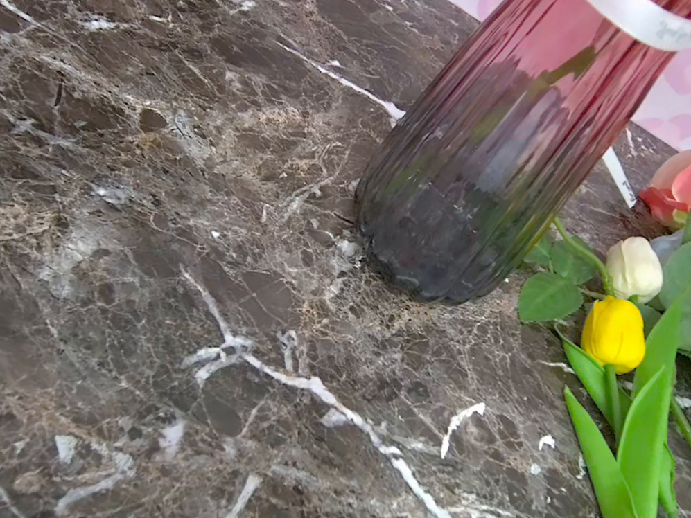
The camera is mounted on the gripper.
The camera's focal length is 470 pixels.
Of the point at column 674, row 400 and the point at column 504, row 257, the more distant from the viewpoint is the point at column 674, row 400.
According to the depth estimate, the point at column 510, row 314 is 30.2 cm from the camera.
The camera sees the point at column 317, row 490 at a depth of 20.4 cm.
